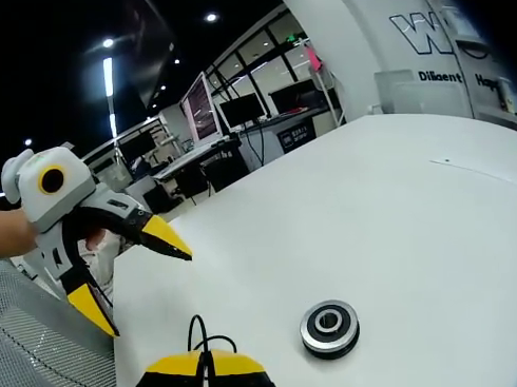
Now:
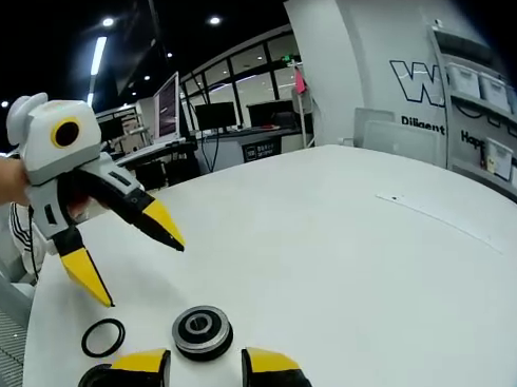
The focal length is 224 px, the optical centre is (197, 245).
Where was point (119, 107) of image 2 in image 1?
[143, 121]
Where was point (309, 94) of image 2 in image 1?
[326, 69]
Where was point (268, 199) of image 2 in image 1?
[335, 182]
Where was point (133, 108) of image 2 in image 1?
[157, 119]
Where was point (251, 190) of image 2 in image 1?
[314, 175]
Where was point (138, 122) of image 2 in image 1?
[166, 132]
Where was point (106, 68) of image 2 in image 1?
[122, 85]
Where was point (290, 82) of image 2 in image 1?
[303, 61]
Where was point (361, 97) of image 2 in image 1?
[375, 61]
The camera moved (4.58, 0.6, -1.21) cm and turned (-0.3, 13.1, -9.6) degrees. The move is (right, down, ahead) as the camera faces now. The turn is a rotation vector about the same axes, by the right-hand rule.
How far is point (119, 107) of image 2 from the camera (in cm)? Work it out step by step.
Match in image 1: (143, 121)
Lens distortion: too large to triangulate
Estimated depth ≈ 412.4 cm
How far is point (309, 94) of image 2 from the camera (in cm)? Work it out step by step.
Match in image 1: (326, 69)
Lens distortion: too large to triangulate
Estimated depth ≈ 176.5 cm
